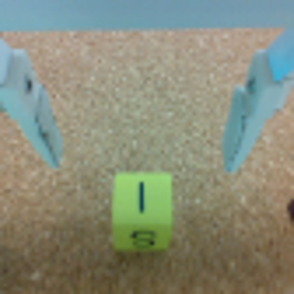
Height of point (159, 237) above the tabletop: 0.8 inches
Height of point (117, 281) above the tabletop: 0.0 inches
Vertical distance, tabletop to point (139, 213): 1.4 inches
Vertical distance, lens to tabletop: 8.5 inches
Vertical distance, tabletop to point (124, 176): 1.5 inches
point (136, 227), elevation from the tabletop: 1.2 inches
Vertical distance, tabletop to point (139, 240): 0.6 inches
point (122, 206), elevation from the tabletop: 1.4 inches
